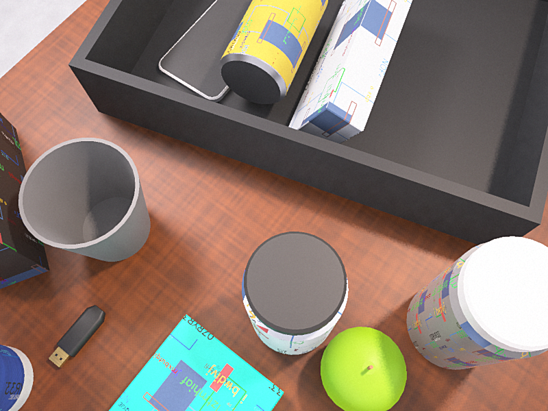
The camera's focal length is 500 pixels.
What's the range from the camera to the USB stick at pixel (78, 335)? In centimetres, please. A rough figure will do.
Approx. 41 centimetres.
What's the range from the camera to the jar at pixel (484, 307)? In centimetres, please. A rough figure will do.
Approx. 28 centimetres.
What's the range from the camera to the spot at (235, 405)? In centimetres, please. A rough figure will do.
Approx. 36 centimetres.
What's the range from the camera to the spot at (196, 313)? In centimetres, please. A rough figure will do.
Approx. 42 centimetres.
What's the range from the camera to the spot at (227, 396)? In centimetres, please. A rough figure will do.
Approx. 36 centimetres.
What's the range from the camera to the cup at pixel (85, 200)? In centimetres, please. A rough figure will do.
Approx. 44 centimetres.
